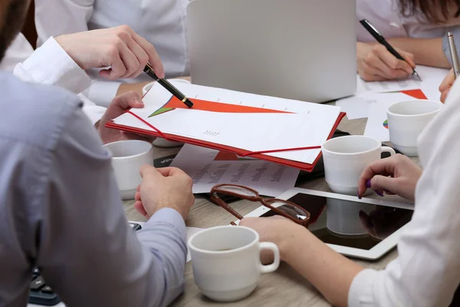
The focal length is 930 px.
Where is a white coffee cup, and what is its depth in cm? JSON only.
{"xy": [228, 262], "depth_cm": 101.9}
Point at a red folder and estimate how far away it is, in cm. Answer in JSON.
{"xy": [228, 149], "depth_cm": 128.6}
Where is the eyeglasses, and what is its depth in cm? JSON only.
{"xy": [256, 197], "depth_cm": 123.8}
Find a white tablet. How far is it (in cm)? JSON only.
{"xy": [349, 220], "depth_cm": 116.4}
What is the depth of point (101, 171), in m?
0.92
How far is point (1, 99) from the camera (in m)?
0.90
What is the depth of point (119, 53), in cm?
143.0
